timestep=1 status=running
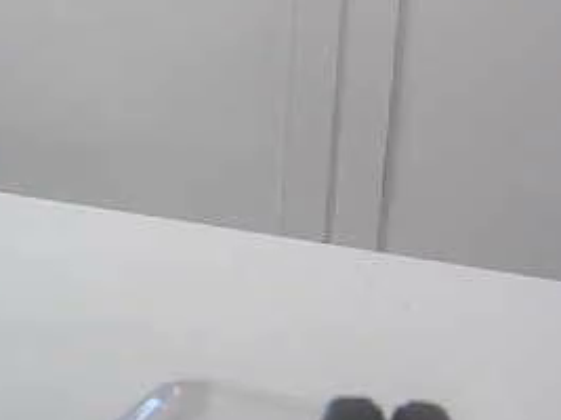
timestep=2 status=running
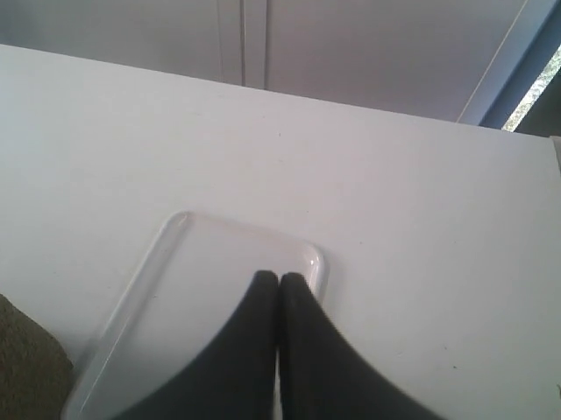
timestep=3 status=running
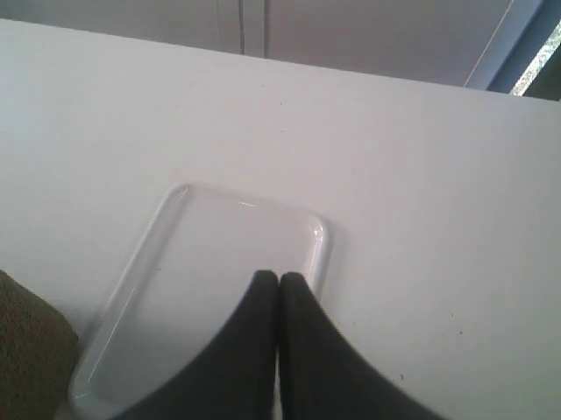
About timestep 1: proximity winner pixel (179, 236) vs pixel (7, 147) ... Pixel (179, 236).
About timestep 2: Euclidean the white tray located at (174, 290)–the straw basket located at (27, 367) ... 0.155 metres.
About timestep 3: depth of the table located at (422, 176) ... 0.535 metres.
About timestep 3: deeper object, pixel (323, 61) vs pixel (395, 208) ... Pixel (323, 61).
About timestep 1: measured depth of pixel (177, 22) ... 1.034 metres.
